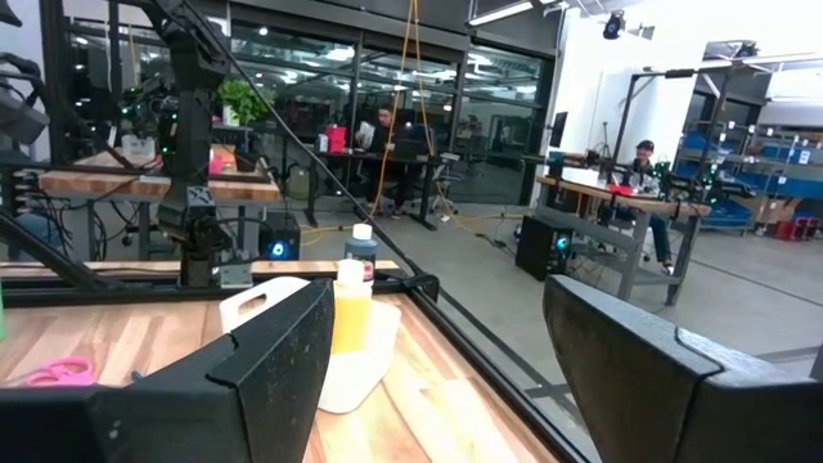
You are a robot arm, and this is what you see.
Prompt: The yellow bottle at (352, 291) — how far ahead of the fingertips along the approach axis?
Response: Around 0.290 m forward.

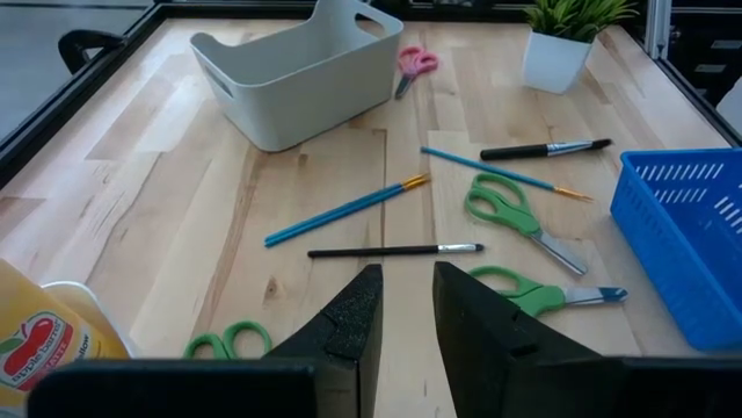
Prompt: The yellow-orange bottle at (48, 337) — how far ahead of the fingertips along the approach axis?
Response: Around 0.031 m forward.

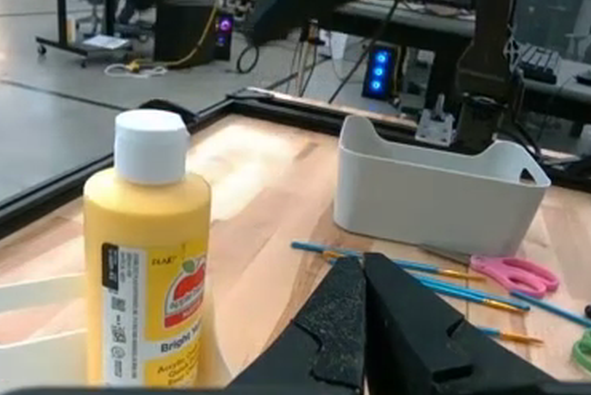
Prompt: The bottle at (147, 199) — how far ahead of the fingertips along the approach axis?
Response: Around 0.079 m forward.

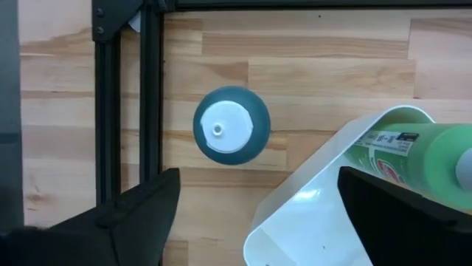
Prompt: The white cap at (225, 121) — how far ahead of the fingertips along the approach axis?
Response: Around 0.023 m forward.

